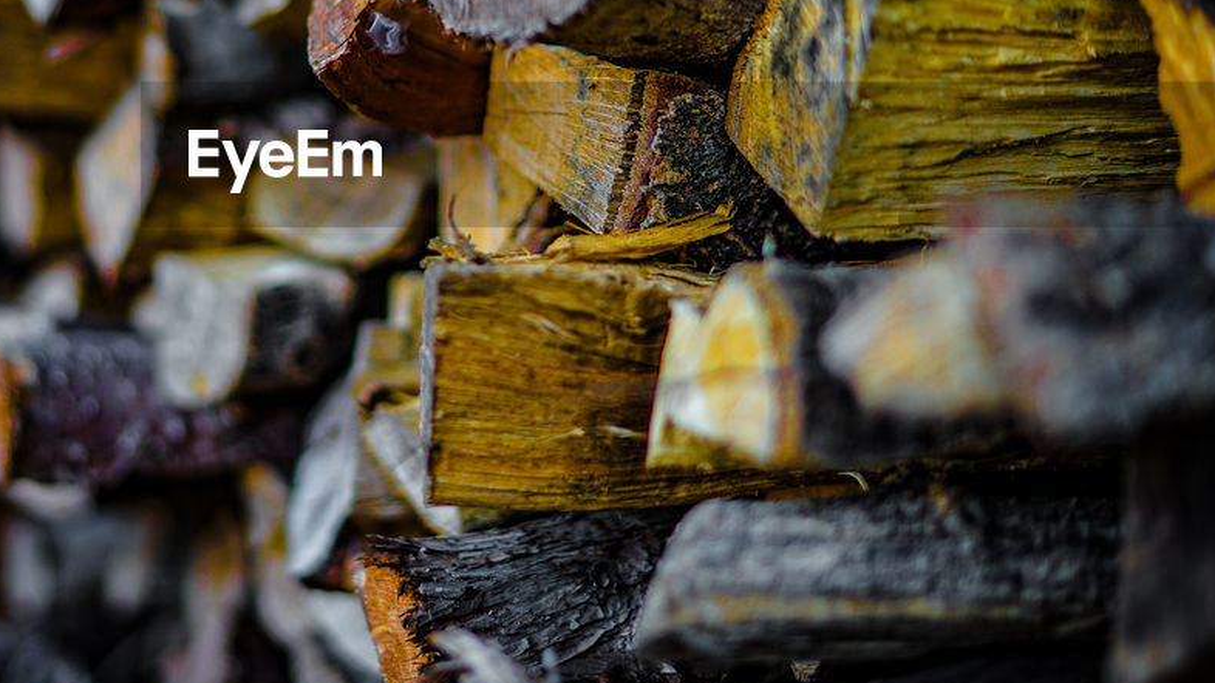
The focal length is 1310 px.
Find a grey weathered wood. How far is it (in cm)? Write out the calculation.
Pixel: (880, 574)
Edges: (650, 594), (1113, 558)
Span in pixels = sqrt((1113 - 650)**2 + (594 - 558)**2) = 464 px
Real span ~ 20.0 cm
Distance = focal length * real span / span in pixels = 1310 * 20.0 / 464 = 56.5 cm
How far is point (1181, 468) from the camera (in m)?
0.464
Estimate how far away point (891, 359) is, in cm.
47.4
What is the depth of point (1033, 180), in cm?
63.8
